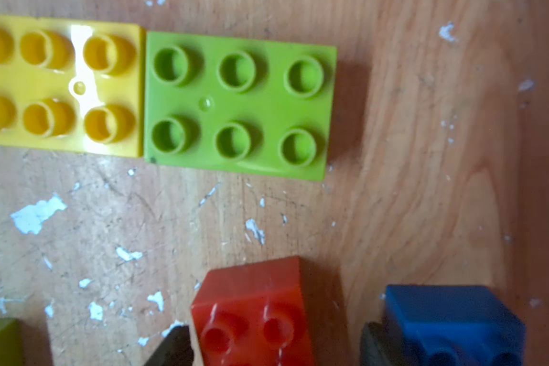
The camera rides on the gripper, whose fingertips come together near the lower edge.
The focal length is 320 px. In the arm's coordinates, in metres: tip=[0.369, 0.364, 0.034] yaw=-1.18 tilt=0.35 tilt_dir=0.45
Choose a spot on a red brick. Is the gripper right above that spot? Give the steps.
Red brick: pixel (258, 357)
Going straight down, the gripper lands at: (279, 344)
Offset right in the image ≈ -0.006 m
Offset up in the image ≈ -0.001 m
Image right, in the arm's axes = (cos(yaw), sin(yaw)) = (cos(-1.18), sin(-1.18)) = (0.381, -0.925)
Image up, in the arm's axes = (-sin(yaw), cos(yaw)) = (0.925, 0.381)
Move = offset right × image right + offset up × image up = -0.006 × (0.381, -0.925) + (-0.001) × (0.925, 0.381) = (-0.003, 0.005) m
Target = tip + move = (0.369, 0.364) + (-0.003, 0.005) = (0.366, 0.369) m
Distance to move = √((-0.003)² + 0.005²) = 0.006 m
Lined up (within 0.02 m)? 0.006 < 0.02, so yes
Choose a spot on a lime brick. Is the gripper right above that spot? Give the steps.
Lime brick: pixel (240, 104)
Going straight down, the gripper lands at: (279, 344)
Offset right in the image ≈ -0.011 m
Offset up in the image ≈ 0.065 m
Image right, in the arm's axes = (cos(yaw), sin(yaw)) = (cos(-1.18), sin(-1.18)) = (0.381, -0.925)
Image up, in the arm's axes = (-sin(yaw), cos(yaw)) = (0.925, 0.381)
Move = offset right × image right + offset up × image up = -0.011 × (0.381, -0.925) + 0.065 × (0.925, 0.381) = (0.056, 0.035) m
Target = tip + move = (0.369, 0.364) + (0.056, 0.035) = (0.425, 0.399) m
Distance to move = √(0.056² + 0.035²) = 0.066 m
Lined up (within 0.02 m)? 0.066 ≥ 0.02, so no
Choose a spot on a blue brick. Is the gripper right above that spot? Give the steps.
Blue brick: pixel (457, 327)
Going straight down, the gripper lands at: (279, 344)
Offset right in the image ≈ 0.048 m
Offset up in the image ≈ 0.009 m
Image right, in the arm's axes = (cos(yaw), sin(yaw)) = (cos(-1.18), sin(-1.18)) = (0.381, -0.925)
Image up, in the arm's axes = (-sin(yaw), cos(yaw)) = (0.925, 0.381)
Move = offset right × image right + offset up × image up = 0.048 × (0.381, -0.925) + 0.009 × (0.925, 0.381) = (0.027, -0.041) m
Target = tip + move = (0.369, 0.364) + (0.027, -0.041) = (0.396, 0.323) m
Distance to move = √(0.027² + (-0.041)²) = 0.049 m
Lined up (within 0.02 m)? 0.049 ≥ 0.02, so no
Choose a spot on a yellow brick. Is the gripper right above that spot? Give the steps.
Yellow brick: pixel (50, 84)
Going straight down, the gripper lands at: (279, 344)
Offset right in the image ≈ -0.060 m
Offset up in the image ≈ 0.069 m
Image right, in the arm's axes = (cos(yaw), sin(yaw)) = (cos(-1.18), sin(-1.18)) = (0.381, -0.925)
Image up, in the arm's axes = (-sin(yaw), cos(yaw)) = (0.925, 0.381)
Move = offset right × image right + offset up × image up = -0.060 × (0.381, -0.925) + 0.069 × (0.925, 0.381) = (0.041, 0.082) m
Target = tip + move = (0.369, 0.364) + (0.041, 0.082) = (0.410, 0.446) m
Distance to move = √(0.041² + 0.082²) = 0.092 m
Lined up (within 0.02 m)? 0.092 ≥ 0.02, so no
